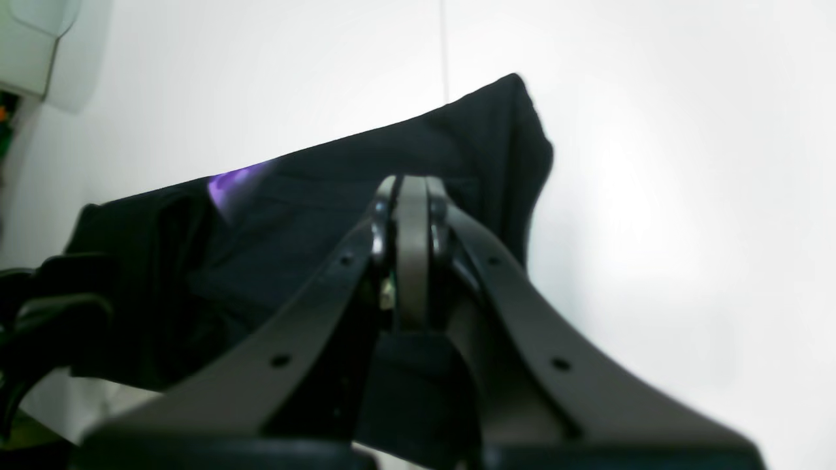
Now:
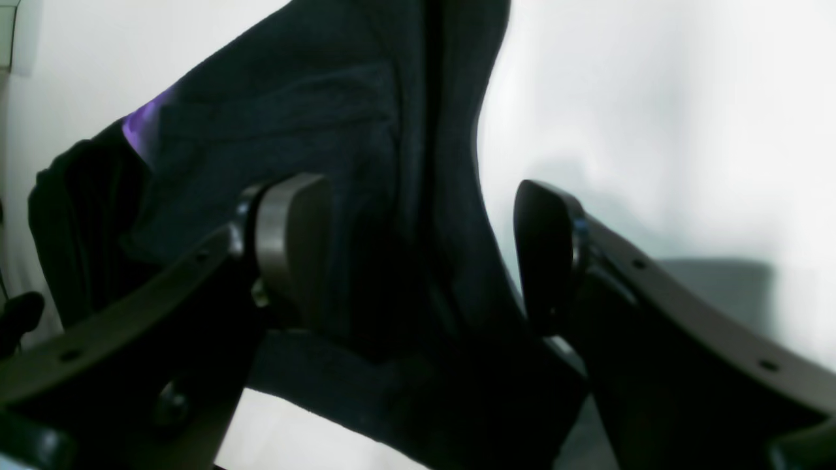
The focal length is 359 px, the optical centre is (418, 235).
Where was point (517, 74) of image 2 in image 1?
[556, 202]
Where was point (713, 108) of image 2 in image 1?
[678, 241]
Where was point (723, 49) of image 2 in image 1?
[682, 210]
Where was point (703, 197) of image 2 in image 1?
[674, 294]
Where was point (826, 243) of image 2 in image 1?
[745, 329]
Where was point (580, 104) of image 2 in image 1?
[598, 227]
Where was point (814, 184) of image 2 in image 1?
[736, 293]
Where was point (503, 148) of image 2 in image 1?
[544, 247]
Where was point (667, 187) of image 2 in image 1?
[652, 285]
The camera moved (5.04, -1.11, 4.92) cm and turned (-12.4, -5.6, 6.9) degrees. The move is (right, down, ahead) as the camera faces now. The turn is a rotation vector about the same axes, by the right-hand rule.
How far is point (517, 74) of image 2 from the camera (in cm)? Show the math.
In image 1: (556, 202)
Lens distortion: small
Without the rotation = (556, 202) rotated by (12.4, 5.6, -6.9) degrees = (596, 97)
Disparity in x = 596 − 517 = 79 px
Pixels from centre = 596 − 418 = 178 px
Depth = (focal length × move right − pixels from centre × move ahead) ÷ disparity = (359 × 5.04 − 178 × 4.92) ÷ 79 = (1809.36 − 875.76) ÷ 79 = 933.6 ÷ 79 = 11.8 cm
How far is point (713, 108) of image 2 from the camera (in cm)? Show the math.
In image 1: (678, 241)
Lens distortion: small
Without the rotation = (678, 241) rotated by (12.4, 5.6, -6.9) degrees = (739, 122)
Disparity in x = 739 − 713 = 26 px
Pixels from centre = 739 − 418 = 321 px
Depth = (focal length × move right − pixels from centre × move ahead) ÷ disparity = (359 × 5.04 − 321 × 4.92) ÷ 26 = (1809.36 − 1579.32) ÷ 26 = 230.04 ÷ 26 = 8.8 cm
